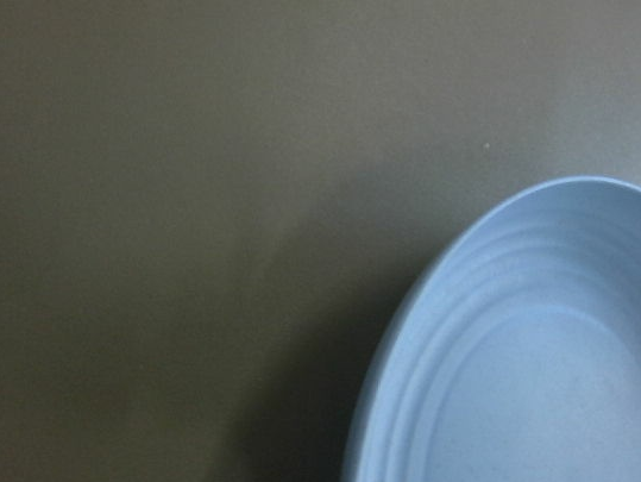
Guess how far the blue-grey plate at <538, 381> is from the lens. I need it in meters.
roughly 0.219 m
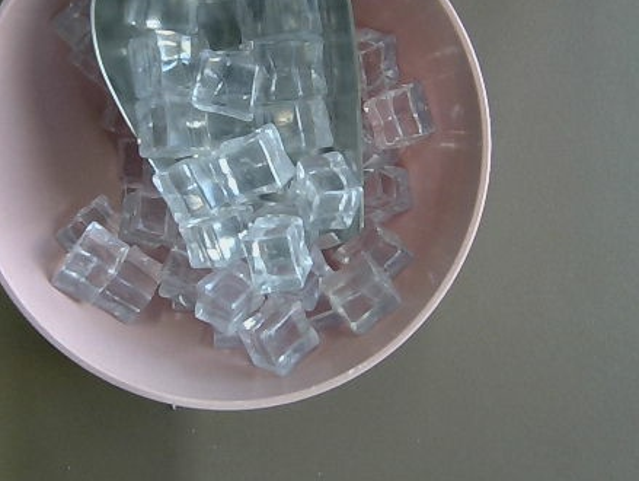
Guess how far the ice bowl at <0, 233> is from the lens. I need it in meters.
roughly 0.254 m
